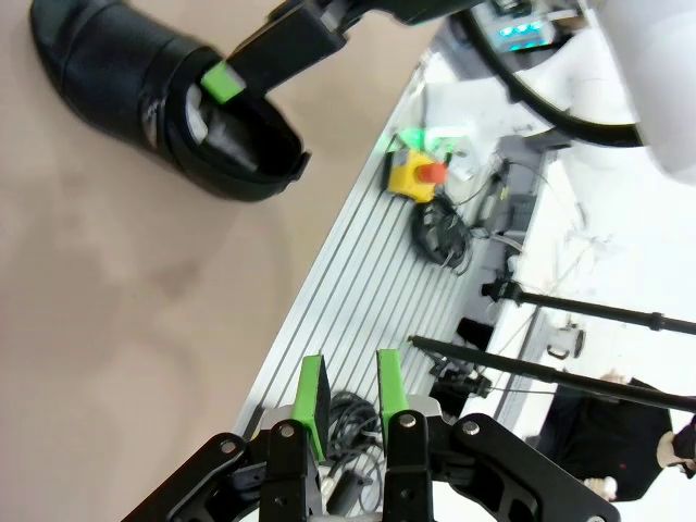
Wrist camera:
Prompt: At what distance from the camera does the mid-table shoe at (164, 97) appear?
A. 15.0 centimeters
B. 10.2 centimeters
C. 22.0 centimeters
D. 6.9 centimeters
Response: C

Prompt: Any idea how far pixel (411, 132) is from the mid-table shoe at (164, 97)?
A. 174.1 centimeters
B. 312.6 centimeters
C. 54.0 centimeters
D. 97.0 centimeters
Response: C

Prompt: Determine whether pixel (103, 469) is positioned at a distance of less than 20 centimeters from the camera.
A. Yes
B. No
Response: B

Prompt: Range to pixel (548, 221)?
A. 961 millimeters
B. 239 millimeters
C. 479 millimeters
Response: A

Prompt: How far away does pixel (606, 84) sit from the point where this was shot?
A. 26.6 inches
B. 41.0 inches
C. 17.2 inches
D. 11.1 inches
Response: C

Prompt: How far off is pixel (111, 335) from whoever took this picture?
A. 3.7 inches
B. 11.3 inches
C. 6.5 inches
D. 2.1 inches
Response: B

